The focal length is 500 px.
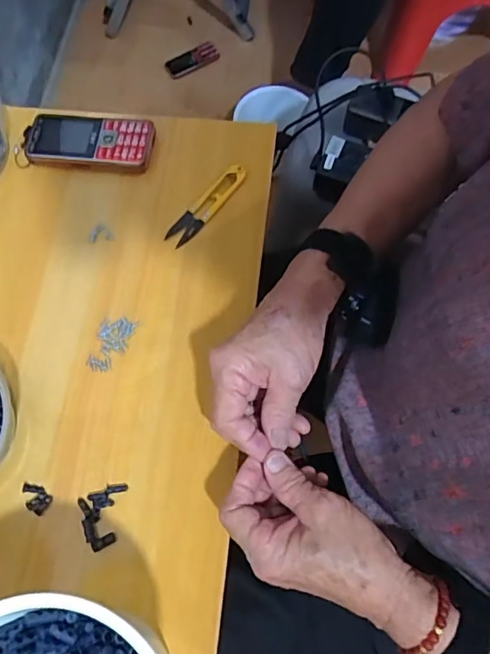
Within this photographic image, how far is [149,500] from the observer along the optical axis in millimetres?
410

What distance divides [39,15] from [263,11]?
0.545 metres

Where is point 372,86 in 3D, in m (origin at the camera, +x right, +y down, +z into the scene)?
(0.186, -0.349, 0.728)

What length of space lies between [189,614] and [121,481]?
11.3 centimetres

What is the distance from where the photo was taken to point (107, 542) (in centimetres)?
39.7

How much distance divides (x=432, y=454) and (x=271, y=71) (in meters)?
1.198

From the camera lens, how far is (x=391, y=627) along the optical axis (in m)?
0.317

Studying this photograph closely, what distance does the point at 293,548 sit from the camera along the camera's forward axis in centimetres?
32.7

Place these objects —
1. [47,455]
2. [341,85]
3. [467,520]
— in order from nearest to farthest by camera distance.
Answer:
[467,520], [47,455], [341,85]

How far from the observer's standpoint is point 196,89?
1258 mm

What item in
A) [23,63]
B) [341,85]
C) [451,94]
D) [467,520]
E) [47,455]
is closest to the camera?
[467,520]

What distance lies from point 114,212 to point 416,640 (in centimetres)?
43.7

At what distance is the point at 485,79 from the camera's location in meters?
0.353

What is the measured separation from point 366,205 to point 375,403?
6.27 inches

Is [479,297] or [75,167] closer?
[479,297]

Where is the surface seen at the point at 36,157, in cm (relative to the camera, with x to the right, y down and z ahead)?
(-21.4, -17.4, 51.5)

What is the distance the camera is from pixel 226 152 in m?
0.517

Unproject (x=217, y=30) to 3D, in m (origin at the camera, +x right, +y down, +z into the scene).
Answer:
(-0.072, -0.765, 1.292)

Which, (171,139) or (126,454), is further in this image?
(171,139)

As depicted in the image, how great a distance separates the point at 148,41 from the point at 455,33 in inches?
32.05

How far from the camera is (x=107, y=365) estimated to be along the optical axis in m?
0.449

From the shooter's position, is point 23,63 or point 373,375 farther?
point 23,63

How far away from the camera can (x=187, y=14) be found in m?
1.315
